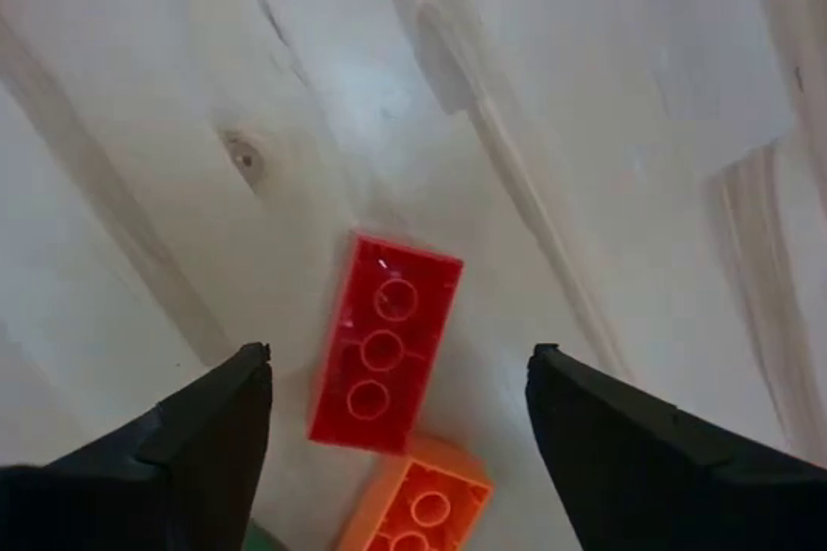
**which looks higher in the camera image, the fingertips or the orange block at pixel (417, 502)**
the fingertips

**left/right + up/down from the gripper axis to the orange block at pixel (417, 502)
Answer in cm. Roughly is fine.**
right: 1 centimeter; down: 7 centimeters

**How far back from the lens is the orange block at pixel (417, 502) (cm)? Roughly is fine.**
16 centimeters

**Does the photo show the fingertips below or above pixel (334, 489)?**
above

